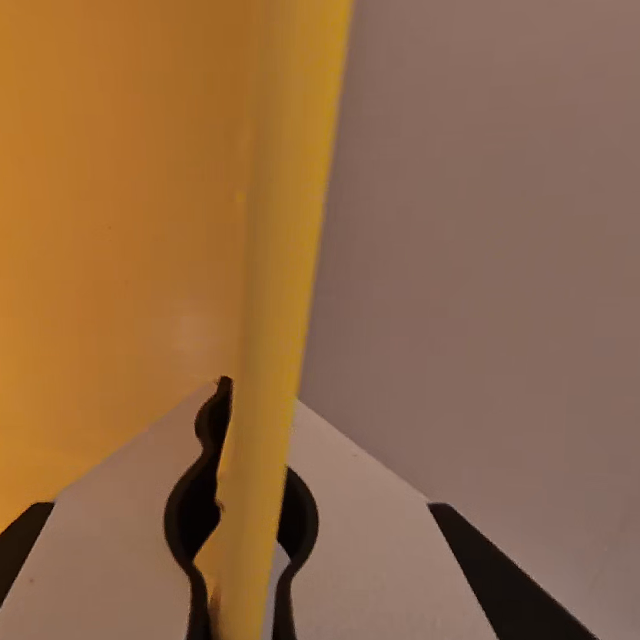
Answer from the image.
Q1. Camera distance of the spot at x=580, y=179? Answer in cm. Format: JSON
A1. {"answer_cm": 25}

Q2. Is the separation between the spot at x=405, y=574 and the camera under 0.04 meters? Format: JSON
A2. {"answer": false}

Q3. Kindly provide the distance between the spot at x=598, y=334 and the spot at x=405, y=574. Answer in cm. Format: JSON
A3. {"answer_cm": 22}

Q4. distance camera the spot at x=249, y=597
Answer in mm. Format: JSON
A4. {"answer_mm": 80}

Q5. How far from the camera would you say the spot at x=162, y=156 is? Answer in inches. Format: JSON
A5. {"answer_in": 6}

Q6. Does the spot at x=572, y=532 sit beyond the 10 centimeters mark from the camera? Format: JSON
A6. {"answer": true}

